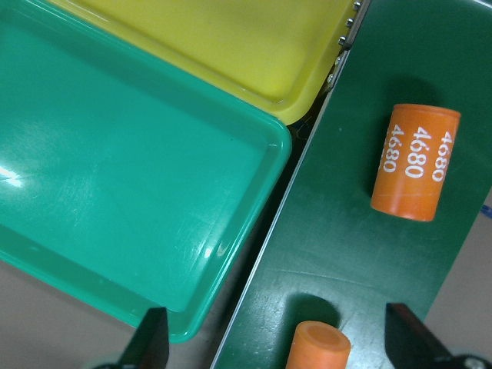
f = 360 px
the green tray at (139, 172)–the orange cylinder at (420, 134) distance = 26 centimetres
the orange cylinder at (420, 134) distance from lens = 25 centimetres
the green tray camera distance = 36 centimetres
